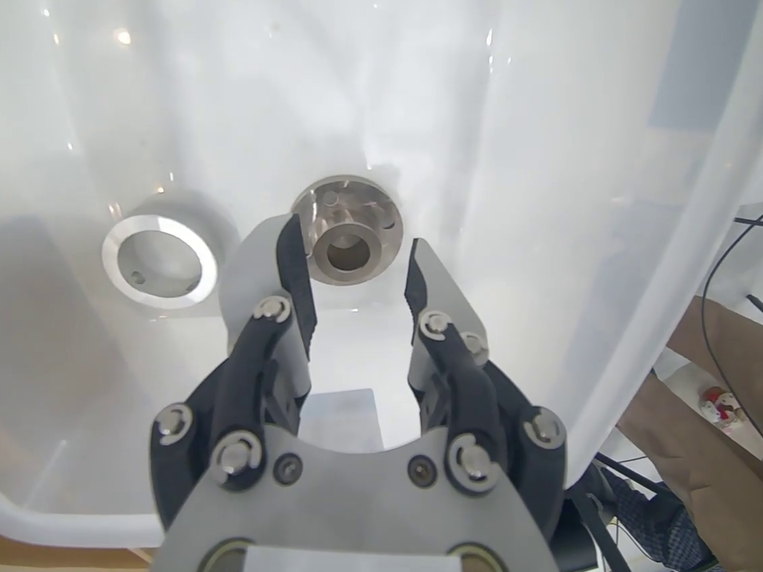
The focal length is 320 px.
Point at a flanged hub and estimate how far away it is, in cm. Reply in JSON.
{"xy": [347, 229], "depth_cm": 14.0}
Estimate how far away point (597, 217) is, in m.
0.173
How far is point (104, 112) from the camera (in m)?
0.127
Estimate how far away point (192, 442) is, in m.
0.068
